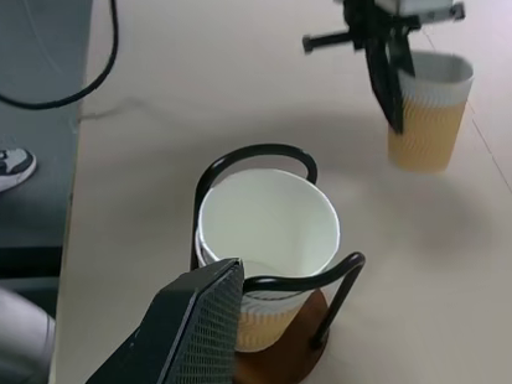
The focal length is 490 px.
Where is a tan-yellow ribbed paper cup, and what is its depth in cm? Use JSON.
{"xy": [436, 89], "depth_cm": 35.2}
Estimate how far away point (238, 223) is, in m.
0.275
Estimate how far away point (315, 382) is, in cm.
31.8
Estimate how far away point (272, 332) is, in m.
0.290
